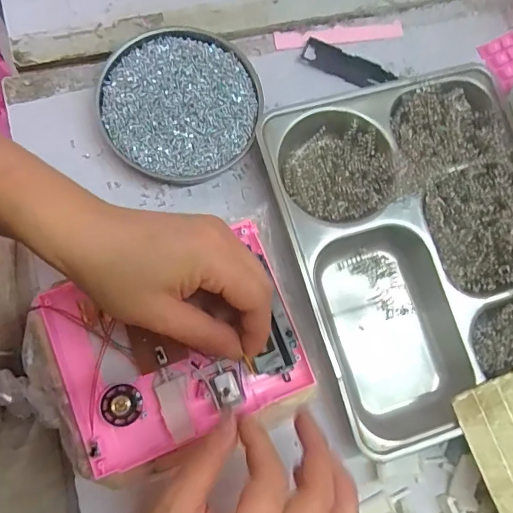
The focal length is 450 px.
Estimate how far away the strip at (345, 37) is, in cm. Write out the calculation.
Edges: (274, 42), (402, 28)
True size ~ 12.1 cm
Apparent size = sqrt((402 - 274)**2 + (42 - 28)**2) = 129 px
Distance = focal length * true size / apparent size = 450 * 12.1 / 129 = 42.2 cm
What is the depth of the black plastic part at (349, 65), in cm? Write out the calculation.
Edges: (306, 42), (397, 79)
True size ~ 9.2 cm
Apparent size = sqrt((397 - 306)**2 + (79 - 42)**2) = 98 px
Distance = focal length * true size / apparent size = 450 * 9.2 / 98 = 42.2 cm
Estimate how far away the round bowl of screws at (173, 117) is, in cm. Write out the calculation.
Edges: (96, 105), (262, 105)
True size ~ 14.1 cm
Apparent size = 262 - 96 = 166 px
Distance = focal length * true size / apparent size = 450 * 14.1 / 166 = 38.2 cm
